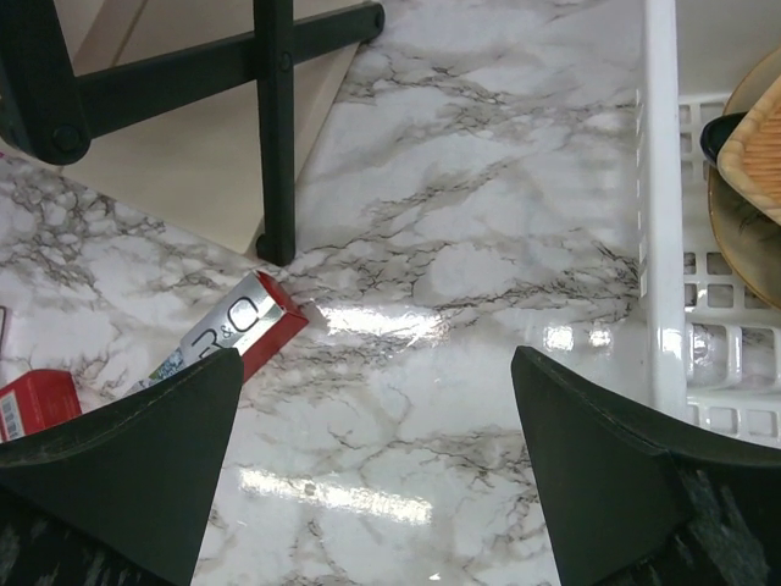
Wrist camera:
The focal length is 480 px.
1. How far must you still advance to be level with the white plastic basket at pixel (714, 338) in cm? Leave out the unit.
9.4
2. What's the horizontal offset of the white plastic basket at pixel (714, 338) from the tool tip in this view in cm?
right: 21.5
